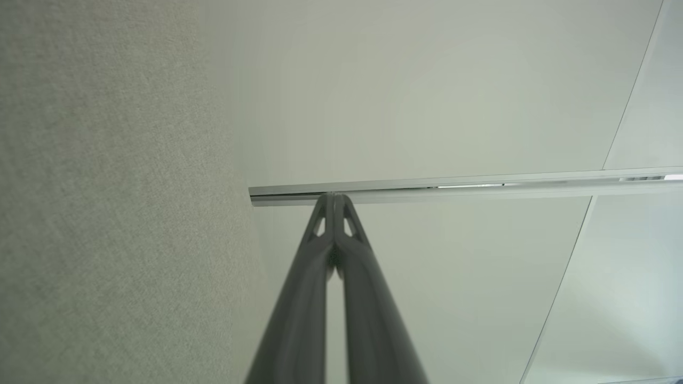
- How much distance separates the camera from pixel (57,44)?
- 0.14 m.
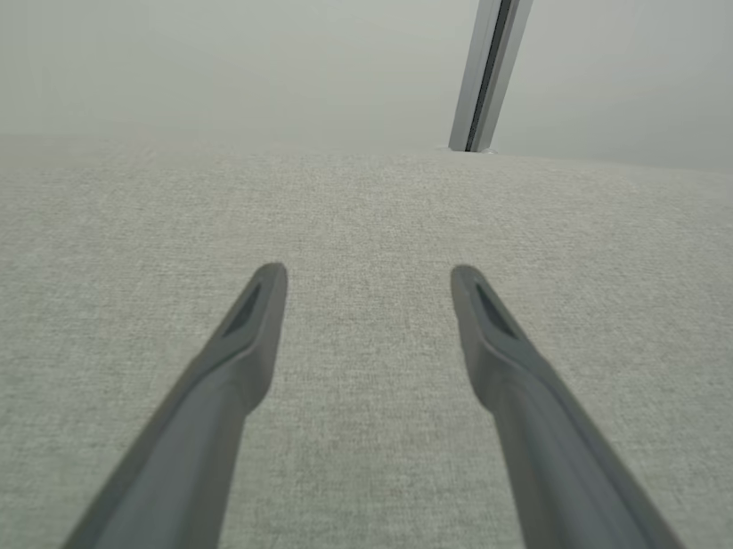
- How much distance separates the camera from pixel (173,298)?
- 0.20 m.
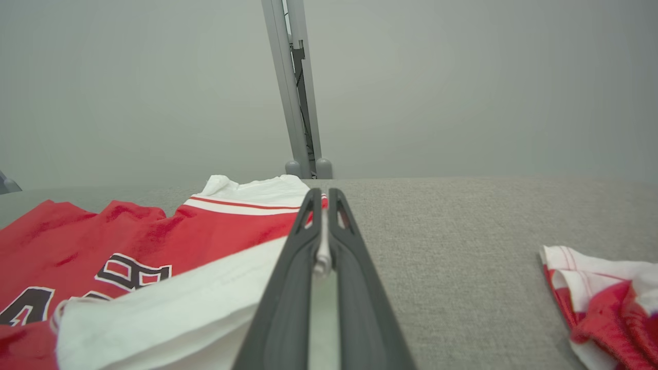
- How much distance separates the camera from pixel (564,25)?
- 0.43 m.
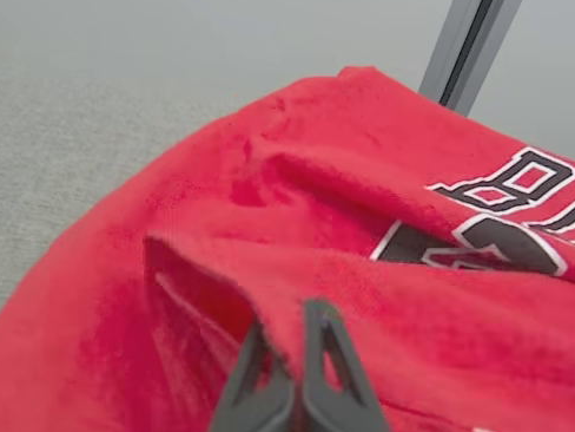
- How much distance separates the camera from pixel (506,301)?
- 0.19 m.
